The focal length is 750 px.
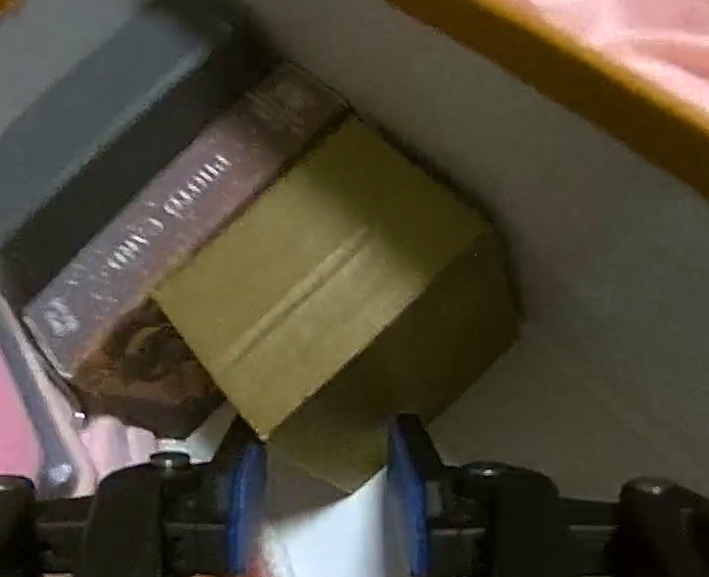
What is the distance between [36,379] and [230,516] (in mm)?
85

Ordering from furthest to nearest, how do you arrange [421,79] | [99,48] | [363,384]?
[99,48], [363,384], [421,79]

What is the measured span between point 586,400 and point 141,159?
117 millimetres

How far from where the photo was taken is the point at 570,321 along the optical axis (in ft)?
0.516

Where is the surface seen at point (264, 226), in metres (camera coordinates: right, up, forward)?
(-0.019, 0.013, 0.158)

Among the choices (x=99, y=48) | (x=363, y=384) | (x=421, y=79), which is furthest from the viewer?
(x=99, y=48)

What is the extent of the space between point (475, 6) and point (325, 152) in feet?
0.235

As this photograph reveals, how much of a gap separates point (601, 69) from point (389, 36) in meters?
0.047

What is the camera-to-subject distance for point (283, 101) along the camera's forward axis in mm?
171

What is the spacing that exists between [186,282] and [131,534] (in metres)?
0.082

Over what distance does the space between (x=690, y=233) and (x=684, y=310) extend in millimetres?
23

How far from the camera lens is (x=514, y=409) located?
0.181 meters

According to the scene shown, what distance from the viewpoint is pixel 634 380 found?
0.152m

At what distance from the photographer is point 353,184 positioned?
0.511 ft

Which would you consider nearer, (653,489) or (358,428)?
(653,489)

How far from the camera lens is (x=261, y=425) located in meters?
0.140

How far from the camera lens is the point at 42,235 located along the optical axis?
161 millimetres

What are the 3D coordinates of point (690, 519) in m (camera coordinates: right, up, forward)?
(0.040, -0.028, 0.082)

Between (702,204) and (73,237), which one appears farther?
(73,237)

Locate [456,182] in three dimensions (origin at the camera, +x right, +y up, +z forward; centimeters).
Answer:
(2.0, 2.1, 15.0)

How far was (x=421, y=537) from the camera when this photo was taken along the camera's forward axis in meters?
0.101

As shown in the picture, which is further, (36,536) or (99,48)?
(99,48)

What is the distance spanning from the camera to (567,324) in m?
0.160
